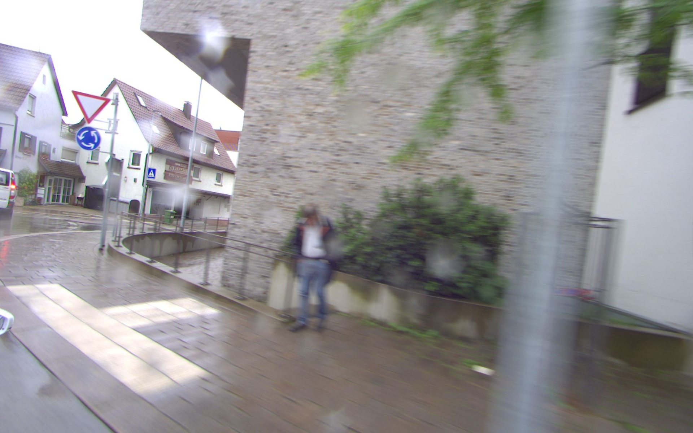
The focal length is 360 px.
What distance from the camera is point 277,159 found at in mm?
8426

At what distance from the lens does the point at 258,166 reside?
8.51m

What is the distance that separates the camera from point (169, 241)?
46.0ft

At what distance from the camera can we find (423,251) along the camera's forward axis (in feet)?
16.9

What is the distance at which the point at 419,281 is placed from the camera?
5.07 meters

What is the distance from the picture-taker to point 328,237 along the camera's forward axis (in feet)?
14.6

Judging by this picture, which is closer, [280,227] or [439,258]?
[439,258]

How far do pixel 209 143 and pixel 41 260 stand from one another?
99.0ft

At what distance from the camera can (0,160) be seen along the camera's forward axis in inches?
826

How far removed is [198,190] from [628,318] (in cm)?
3374

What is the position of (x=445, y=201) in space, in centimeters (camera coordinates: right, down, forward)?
(168, -42, 611)

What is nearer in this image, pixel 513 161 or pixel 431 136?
pixel 431 136

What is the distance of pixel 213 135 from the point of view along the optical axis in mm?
39155

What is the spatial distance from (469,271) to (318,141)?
473 centimetres

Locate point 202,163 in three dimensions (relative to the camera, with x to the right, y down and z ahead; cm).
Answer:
(-1345, -553, 3288)

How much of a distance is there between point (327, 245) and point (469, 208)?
2.88 metres

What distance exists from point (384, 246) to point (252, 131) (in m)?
4.73

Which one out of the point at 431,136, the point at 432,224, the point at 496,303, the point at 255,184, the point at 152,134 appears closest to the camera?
the point at 431,136

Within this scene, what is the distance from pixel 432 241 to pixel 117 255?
23.5ft

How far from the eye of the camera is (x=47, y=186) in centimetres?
2636

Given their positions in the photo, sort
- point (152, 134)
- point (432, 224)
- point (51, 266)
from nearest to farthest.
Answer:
point (432, 224) < point (51, 266) < point (152, 134)

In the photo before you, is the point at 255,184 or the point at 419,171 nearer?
the point at 419,171

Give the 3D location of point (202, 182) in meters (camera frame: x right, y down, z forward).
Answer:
(-13.83, -3.98, 33.84)
